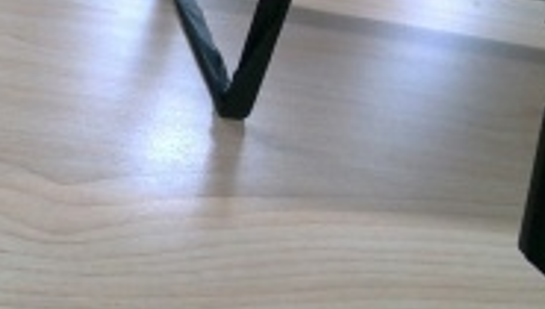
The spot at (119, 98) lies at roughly 0.264 metres from the camera.
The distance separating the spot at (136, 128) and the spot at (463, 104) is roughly 0.199 metres.
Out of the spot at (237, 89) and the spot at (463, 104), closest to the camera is the spot at (237, 89).
